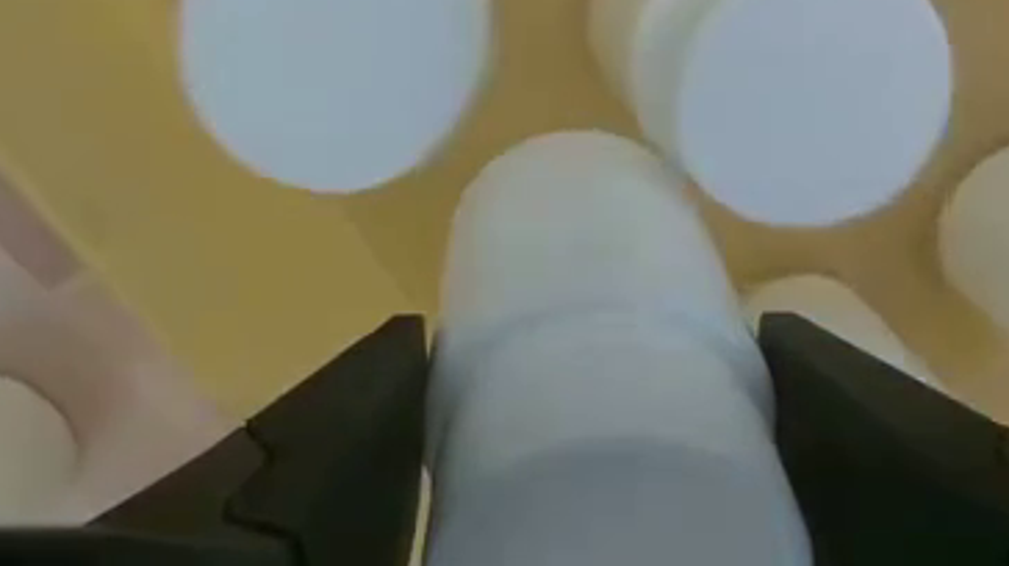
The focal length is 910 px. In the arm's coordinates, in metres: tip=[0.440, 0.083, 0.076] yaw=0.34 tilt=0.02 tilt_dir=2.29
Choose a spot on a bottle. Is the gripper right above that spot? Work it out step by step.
Bottle: at (591, 381)
Where the gripper would land: (597, 349)
Gap right in the image ~ -0.003 m
Gap up in the image ~ 0.010 m, ignoring height (the point only appears below the landing spot because of the viewpoint)
Image right, in the arm's axes = (cos(yaw), sin(yaw)) = (cos(0.34), sin(0.34)) = (0.943, 0.333)
Image up, in the arm's axes = (-sin(yaw), cos(yaw)) = (-0.333, 0.943)
Move = gap right * image right + gap up * image up = -0.003 * (0.943, 0.333) + 0.010 * (-0.333, 0.943) = (-0.006, 0.008) m
Target = tip + move = (0.440, 0.083) + (-0.006, 0.008) = (0.434, 0.091) m
Length of the move = sqrt((-0.006)**2 + 0.008**2) = 0.010 m
Lined up (within 0.02 m)? 0.010 < 0.02, so yes
